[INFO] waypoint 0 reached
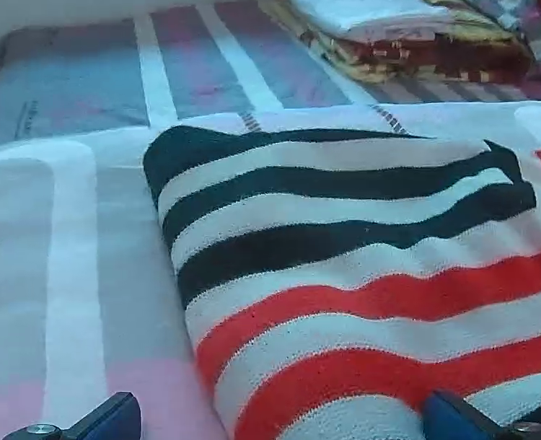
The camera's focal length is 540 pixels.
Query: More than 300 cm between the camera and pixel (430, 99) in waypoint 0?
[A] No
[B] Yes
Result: A
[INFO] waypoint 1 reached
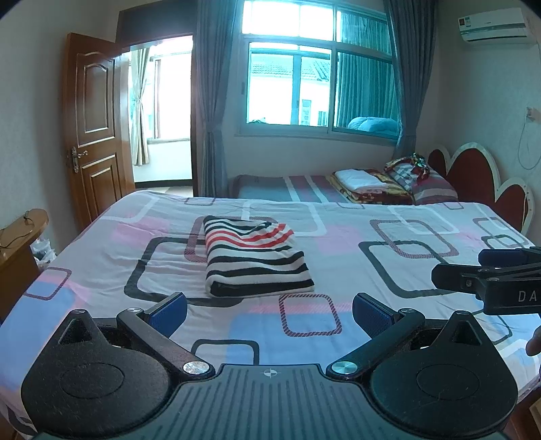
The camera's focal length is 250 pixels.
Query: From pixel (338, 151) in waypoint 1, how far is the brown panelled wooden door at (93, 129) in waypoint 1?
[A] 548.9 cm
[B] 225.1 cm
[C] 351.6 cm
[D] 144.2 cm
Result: B
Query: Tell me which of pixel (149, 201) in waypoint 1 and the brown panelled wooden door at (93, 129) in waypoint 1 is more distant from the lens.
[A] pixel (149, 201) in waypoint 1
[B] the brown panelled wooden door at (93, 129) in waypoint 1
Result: B
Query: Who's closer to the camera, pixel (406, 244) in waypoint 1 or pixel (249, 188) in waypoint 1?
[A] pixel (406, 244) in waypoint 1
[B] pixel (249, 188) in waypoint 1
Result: A
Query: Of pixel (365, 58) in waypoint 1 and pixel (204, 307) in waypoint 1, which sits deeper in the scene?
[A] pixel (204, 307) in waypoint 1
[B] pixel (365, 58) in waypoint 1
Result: B
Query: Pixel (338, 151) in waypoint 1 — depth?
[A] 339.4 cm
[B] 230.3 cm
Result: B
